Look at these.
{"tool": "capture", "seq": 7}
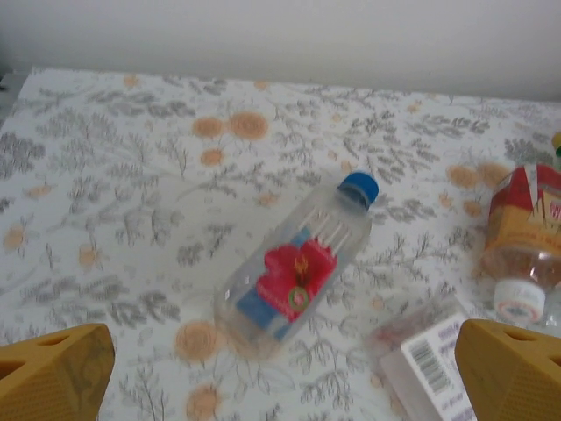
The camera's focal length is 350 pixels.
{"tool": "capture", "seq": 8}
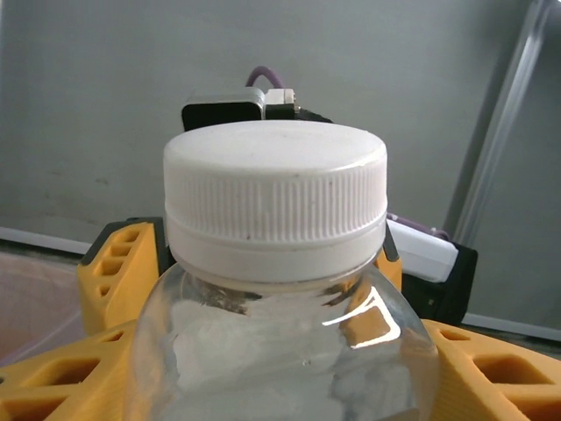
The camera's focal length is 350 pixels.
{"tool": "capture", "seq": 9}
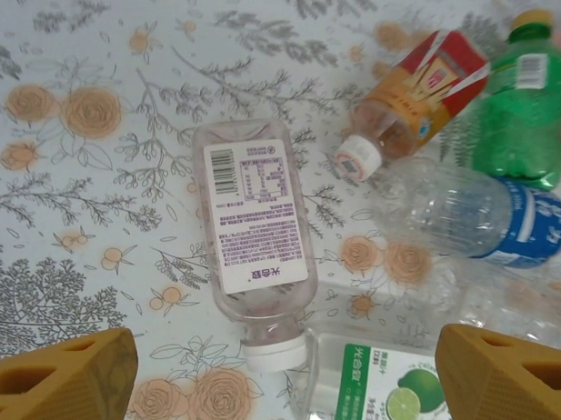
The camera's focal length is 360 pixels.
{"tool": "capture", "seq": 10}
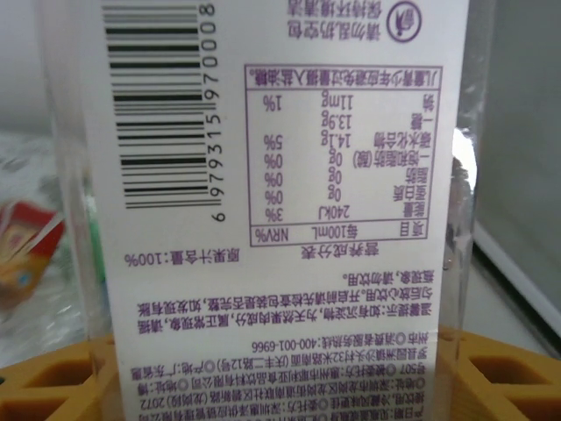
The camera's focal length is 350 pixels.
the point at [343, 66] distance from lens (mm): 50
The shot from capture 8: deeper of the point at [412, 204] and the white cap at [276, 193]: point at [412, 204]
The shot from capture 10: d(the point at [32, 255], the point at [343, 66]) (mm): 365
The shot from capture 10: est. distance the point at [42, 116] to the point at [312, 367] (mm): 593
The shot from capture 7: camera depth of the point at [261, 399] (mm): 223
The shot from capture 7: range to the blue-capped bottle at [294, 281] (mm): 205
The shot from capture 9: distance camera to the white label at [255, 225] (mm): 222
